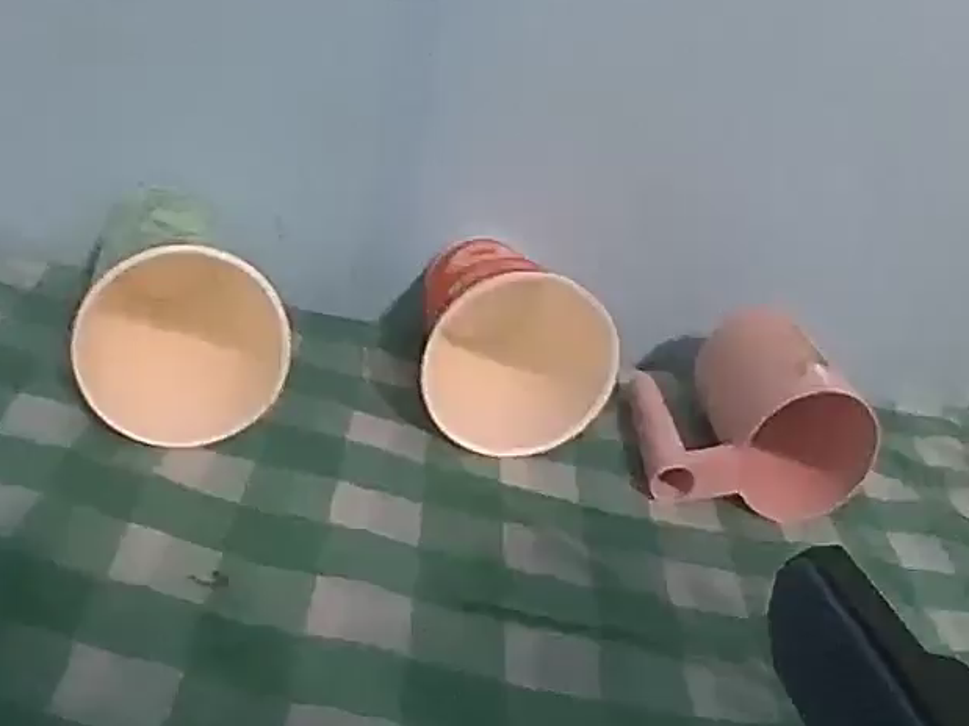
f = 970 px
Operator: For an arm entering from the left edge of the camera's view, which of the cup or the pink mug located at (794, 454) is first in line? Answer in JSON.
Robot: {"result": "the cup"}
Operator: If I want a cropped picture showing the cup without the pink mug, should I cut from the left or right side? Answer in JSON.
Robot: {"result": "right"}
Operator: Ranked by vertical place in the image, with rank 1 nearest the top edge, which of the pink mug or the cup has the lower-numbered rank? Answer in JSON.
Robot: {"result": "the cup"}
